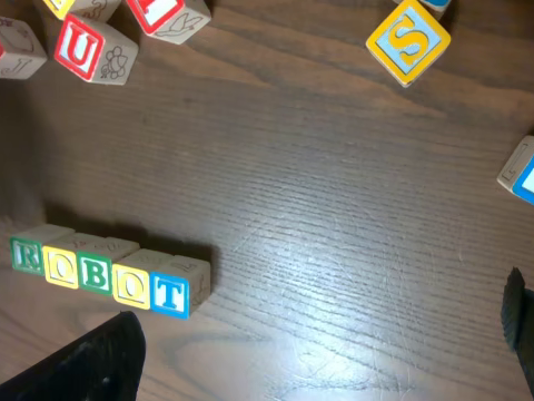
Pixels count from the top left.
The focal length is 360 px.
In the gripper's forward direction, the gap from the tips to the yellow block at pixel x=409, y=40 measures 11.4 centimetres.
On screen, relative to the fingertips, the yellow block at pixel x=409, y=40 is higher.
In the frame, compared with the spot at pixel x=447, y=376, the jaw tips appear higher.
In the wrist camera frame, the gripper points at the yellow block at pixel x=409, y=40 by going up.
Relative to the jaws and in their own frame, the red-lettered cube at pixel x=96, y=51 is 12.9 centimetres to the left, 6.2 centimetres up and 15.4 centimetres forward.
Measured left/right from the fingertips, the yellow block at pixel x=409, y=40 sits 4.5 centimetres to the right.
